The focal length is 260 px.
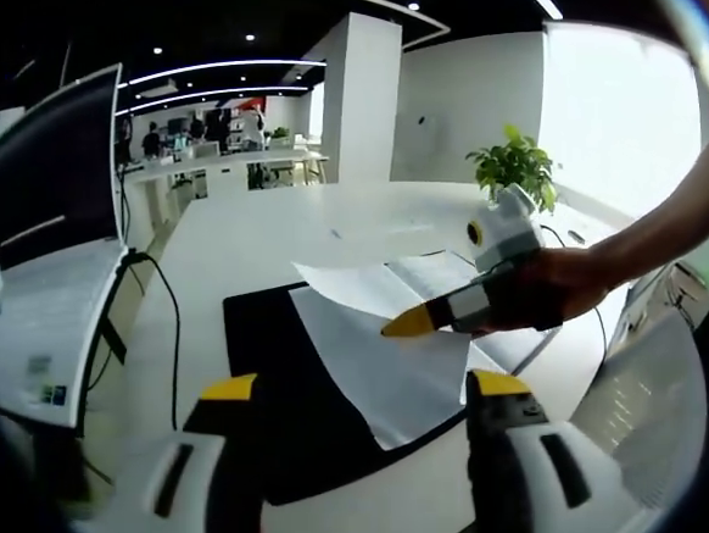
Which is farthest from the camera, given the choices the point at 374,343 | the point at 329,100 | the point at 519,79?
the point at 329,100

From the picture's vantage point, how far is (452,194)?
3.738ft

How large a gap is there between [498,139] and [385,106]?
1.40 m

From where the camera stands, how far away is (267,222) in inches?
27.00

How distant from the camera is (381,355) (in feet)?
0.98

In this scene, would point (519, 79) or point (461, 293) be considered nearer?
point (461, 293)

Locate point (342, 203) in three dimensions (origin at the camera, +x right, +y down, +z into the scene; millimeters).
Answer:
(-41, -221, 877)

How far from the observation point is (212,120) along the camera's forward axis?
361.0 cm

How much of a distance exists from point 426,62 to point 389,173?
6.178 feet

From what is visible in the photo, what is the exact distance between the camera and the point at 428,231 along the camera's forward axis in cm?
68.1

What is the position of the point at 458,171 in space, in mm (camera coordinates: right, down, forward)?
(1294, -1182, 2860)

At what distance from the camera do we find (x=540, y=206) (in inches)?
32.89

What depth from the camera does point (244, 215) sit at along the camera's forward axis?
0.73 meters

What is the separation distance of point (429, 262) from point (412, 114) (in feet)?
11.94

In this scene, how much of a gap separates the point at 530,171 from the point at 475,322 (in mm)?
843

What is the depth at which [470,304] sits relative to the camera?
7.79 inches

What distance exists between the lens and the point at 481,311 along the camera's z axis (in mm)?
197

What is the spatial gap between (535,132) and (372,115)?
73.42 inches

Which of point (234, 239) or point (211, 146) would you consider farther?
point (211, 146)

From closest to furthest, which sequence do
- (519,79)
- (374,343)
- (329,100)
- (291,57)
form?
1. (374,343)
2. (519,79)
3. (329,100)
4. (291,57)

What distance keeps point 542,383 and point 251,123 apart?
4874 mm

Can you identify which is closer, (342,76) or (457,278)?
(457,278)

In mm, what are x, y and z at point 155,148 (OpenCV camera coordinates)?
(-4117, -2365, 3653)
